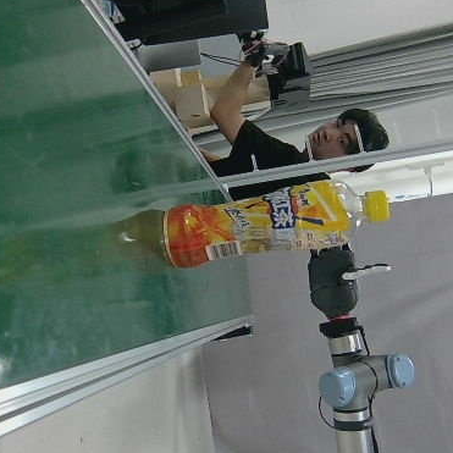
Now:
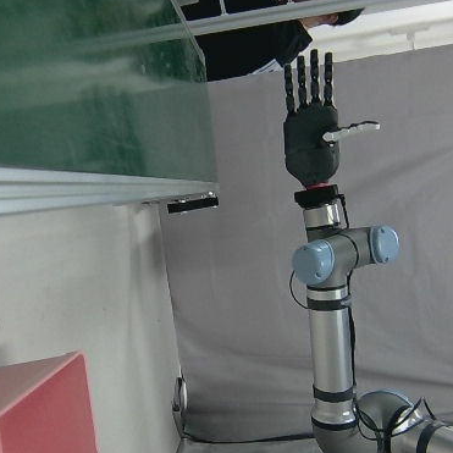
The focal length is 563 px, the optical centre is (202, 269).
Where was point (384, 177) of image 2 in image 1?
[402, 307]
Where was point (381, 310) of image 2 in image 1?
[408, 430]
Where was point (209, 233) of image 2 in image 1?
[245, 357]
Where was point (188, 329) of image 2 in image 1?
[226, 446]
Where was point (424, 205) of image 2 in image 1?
[440, 332]
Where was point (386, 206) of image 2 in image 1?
[406, 333]
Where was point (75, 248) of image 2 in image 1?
[134, 374]
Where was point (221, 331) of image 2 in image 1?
[257, 449]
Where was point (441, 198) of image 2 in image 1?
out of view
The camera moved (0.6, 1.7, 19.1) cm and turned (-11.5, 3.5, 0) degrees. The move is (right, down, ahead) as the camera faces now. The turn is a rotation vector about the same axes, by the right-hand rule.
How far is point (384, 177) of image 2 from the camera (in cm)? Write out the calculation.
In image 1: (402, 307)
Lens distortion: small
With the camera's turn undone = (402, 307) rotated by (11.5, -3.5, 0) degrees = (365, 194)
Disparity in x = 365 - 384 = -19 px
Pixels from centre = 365 - 202 = 163 px
Depth = (focal length · move right - pixels from centre · move ahead) / disparity = (563 · 0.6 - 163 · 19.1) / (-19) = (337.8 - 3113.3) / (-19) = -2775.5 / (-19) = 146.1 cm
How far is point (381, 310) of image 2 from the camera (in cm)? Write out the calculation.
In image 1: (408, 430)
Lens distortion: small
With the camera's turn undone = (408, 430) rotated by (11.5, -3.5, 0) degrees = (363, 311)
Disparity in x = 363 - 381 = -18 px
Pixels from centre = 363 - 202 = 161 px
Depth = (focal length · move right - pixels from centre · move ahead) / disparity = (563 · 0.6 - 161 · 19.1) / (-18) = (337.8 - 3075.1) / (-18) = -2737.3 / (-18) = 152.1 cm
